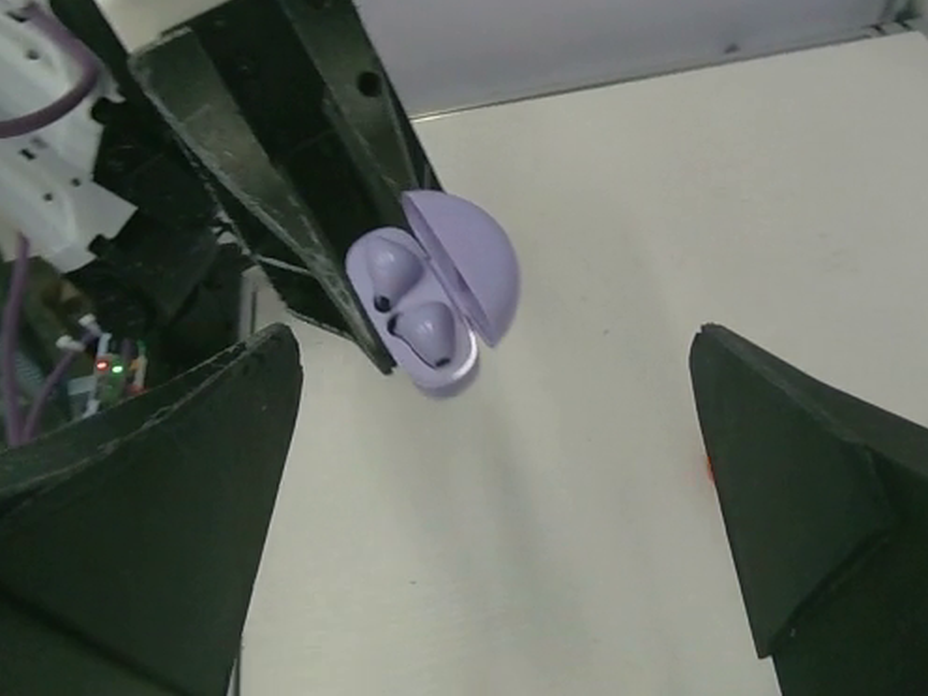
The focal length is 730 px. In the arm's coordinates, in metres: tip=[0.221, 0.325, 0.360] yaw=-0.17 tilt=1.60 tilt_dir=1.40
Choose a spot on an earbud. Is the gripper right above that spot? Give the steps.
Earbud: at (423, 326)
Spot straight below the gripper: (549, 683)
Gap right in the picture ≈ -0.021 m
Gap up in the picture ≈ 0.020 m
Picture right, in the arm's axes = (cos(yaw), sin(yaw)) = (cos(-0.17), sin(-0.17)) = (0.986, -0.169)
Picture up, in the arm's axes = (-sin(yaw), cos(yaw)) = (0.169, 0.986)
Move = gap right * picture right + gap up * picture up = -0.021 * (0.986, -0.169) + 0.020 * (0.169, 0.986) = (-0.017, 0.023) m
New position = tip + move = (0.221, 0.325) + (-0.017, 0.023) = (0.204, 0.348) m
Distance to move = sqrt((-0.017)^2 + 0.023^2) = 0.029 m
Lined up (within 0.02 m)? 0.029 >= 0.02, so no
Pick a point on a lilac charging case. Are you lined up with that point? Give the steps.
Lilac charging case: at (461, 246)
Spot straight below the gripper: (549, 683)
Gap right in the picture ≈ -0.010 m
Gap up in the picture ≈ 0.033 m
Picture right, in the arm's axes = (cos(yaw), sin(yaw)) = (cos(-0.17), sin(-0.17)) = (0.986, -0.169)
Picture up, in the arm's axes = (-sin(yaw), cos(yaw)) = (0.169, 0.986)
Move = gap right * picture right + gap up * picture up = -0.010 * (0.986, -0.169) + 0.033 * (0.169, 0.986) = (-0.004, 0.034) m
New position = tip + move = (0.221, 0.325) + (-0.004, 0.034) = (0.217, 0.359) m
Distance to move = sqrt((-0.004)^2 + 0.034^2) = 0.034 m
Lined up (within 0.02 m)? 0.034 >= 0.02, so no
